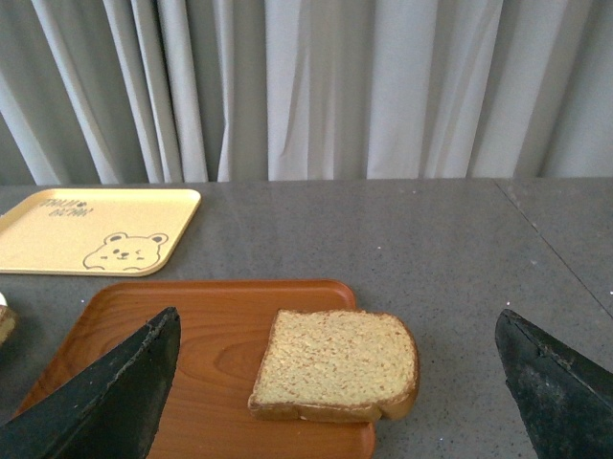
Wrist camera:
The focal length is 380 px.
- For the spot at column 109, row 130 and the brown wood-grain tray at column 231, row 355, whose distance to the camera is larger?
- The spot at column 109, row 130, it's more distant.
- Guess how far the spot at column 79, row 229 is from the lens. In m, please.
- About 0.583 m from the camera.
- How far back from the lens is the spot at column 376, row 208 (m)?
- 0.620 m or so.
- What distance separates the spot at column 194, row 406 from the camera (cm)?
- Maybe 33.6 cm.
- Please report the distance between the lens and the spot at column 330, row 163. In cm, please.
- 68.9 cm or so.
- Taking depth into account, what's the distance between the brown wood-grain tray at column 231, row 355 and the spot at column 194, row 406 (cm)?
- They're about 6.0 cm apart.
